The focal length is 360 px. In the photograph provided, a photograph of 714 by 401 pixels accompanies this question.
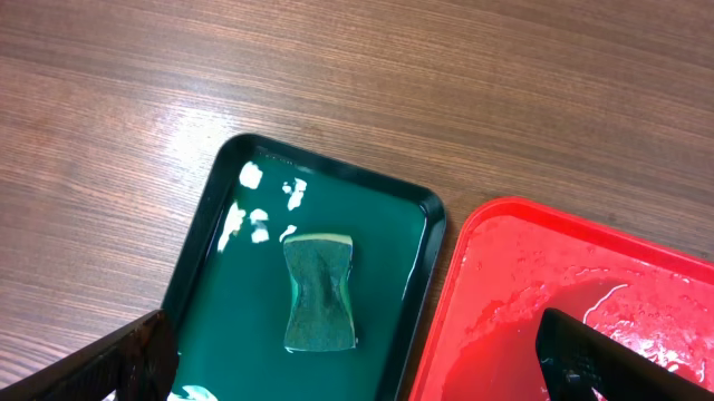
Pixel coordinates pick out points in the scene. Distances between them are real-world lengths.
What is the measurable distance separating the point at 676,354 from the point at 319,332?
12.07 inches

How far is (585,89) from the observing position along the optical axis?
344 mm

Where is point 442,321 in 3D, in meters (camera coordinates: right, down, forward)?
(0.071, 0.102, 0.306)

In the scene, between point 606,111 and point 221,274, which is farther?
point 606,111

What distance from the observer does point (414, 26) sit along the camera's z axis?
1.144 ft

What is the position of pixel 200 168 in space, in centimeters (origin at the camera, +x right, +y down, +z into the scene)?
(-14.1, -2.9, 32.3)

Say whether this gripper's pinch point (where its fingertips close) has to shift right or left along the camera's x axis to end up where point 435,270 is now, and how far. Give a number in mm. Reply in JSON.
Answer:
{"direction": "right", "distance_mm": 68}

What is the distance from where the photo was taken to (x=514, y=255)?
31.7cm

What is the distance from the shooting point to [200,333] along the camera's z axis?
30.0 cm

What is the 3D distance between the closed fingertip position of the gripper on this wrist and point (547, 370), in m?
0.050

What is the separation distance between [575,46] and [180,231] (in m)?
0.410

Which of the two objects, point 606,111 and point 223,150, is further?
point 606,111

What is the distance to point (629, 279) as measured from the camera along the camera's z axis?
31.7 centimetres

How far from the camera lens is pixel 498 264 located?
0.315 m

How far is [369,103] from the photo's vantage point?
337mm

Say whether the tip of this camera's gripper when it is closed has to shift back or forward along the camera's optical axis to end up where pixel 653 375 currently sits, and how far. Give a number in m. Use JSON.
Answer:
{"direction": "back", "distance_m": 0.034}

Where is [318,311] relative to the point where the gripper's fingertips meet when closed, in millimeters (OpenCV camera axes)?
(-30, 52, 186)

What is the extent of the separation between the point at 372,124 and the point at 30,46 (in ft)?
1.074

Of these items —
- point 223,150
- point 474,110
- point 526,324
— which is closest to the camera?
point 223,150

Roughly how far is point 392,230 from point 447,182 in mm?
68

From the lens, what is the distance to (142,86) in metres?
0.333

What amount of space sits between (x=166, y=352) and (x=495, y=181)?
0.985ft

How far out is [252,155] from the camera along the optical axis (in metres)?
0.317

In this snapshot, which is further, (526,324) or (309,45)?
(309,45)

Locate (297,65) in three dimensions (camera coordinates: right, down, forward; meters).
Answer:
(-0.057, -0.128, 0.340)

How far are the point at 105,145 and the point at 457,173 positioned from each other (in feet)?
1.049

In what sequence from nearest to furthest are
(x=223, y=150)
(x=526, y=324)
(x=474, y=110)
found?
(x=223, y=150) < (x=526, y=324) < (x=474, y=110)
